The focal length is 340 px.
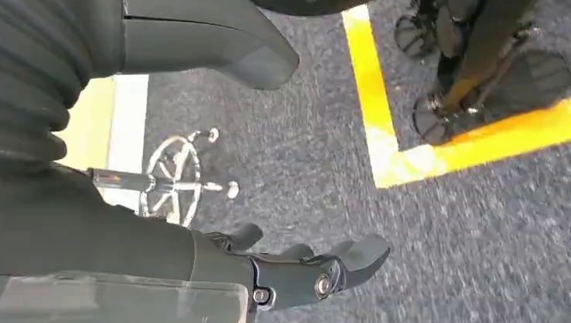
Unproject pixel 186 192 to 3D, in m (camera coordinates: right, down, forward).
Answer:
(-0.298, 0.096, 1.032)

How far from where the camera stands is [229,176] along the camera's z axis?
3.137 ft

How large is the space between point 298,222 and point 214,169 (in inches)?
14.01

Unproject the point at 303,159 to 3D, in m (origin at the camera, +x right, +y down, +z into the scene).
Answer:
(0.042, -0.004, 0.789)

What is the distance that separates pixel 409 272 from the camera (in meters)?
0.587

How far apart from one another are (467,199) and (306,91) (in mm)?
438

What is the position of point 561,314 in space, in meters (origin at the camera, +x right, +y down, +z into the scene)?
(0.376, 0.208, 0.442)

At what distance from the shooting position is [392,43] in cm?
67.8

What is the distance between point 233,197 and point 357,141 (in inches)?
15.50

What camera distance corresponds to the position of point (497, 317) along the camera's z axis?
1.606 ft

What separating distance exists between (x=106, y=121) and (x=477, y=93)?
1.307 m

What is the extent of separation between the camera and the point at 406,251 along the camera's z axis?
59.6 cm

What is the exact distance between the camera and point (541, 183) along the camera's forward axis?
1.568 feet

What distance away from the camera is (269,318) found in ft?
2.537

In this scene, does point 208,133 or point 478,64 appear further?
point 208,133

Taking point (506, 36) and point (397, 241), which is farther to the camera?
point (397, 241)

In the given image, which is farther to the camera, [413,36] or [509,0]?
[413,36]

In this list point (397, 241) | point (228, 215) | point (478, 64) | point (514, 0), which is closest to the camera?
point (514, 0)

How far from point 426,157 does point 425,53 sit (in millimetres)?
201

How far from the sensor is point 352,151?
0.705 metres

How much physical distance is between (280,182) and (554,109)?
55.4 centimetres

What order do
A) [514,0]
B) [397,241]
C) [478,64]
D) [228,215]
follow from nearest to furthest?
[514,0]
[478,64]
[397,241]
[228,215]

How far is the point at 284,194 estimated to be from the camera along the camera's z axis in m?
0.809
